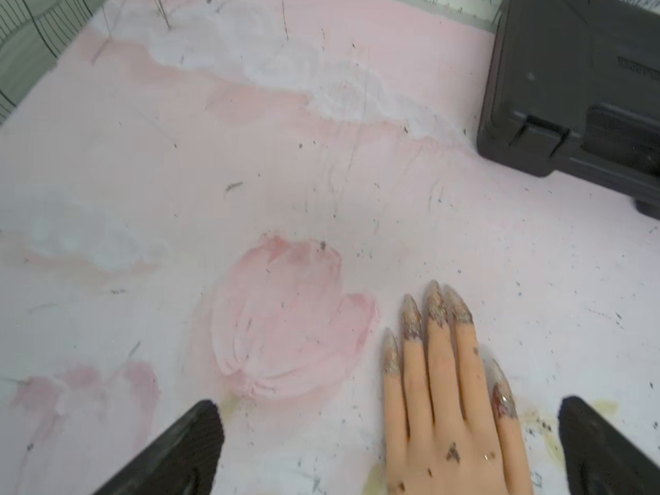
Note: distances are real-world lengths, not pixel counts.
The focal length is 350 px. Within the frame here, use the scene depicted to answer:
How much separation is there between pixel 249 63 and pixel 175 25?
7.7cm

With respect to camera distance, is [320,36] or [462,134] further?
[320,36]

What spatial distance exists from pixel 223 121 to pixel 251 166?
0.048 meters

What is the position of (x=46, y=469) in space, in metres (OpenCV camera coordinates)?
(-0.153, 0.114, 0.232)

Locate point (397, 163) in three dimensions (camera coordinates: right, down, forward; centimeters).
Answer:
(6.0, -6.9, 29.4)

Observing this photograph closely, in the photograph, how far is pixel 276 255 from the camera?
10.60 inches

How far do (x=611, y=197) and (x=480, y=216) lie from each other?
13.5 cm

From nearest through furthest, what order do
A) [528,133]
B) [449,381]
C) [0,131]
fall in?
[449,381] < [528,133] < [0,131]

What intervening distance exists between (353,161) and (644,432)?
29.1 cm

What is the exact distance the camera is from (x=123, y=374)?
24.6 cm

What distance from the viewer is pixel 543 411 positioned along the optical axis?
232 mm

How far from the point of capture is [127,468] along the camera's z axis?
0.081 m

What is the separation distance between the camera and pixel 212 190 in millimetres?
286

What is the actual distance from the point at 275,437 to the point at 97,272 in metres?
0.158

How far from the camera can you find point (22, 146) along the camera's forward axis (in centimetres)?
29.6

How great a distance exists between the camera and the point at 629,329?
0.247 m

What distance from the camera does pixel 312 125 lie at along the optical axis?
0.305 m

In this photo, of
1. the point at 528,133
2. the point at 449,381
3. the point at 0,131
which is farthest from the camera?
the point at 0,131

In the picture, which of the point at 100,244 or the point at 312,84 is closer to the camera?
the point at 100,244

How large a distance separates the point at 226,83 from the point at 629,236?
379 mm

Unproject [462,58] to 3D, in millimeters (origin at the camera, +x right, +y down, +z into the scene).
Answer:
(136, -183, 332)

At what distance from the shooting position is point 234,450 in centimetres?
23.2

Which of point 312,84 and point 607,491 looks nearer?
point 607,491
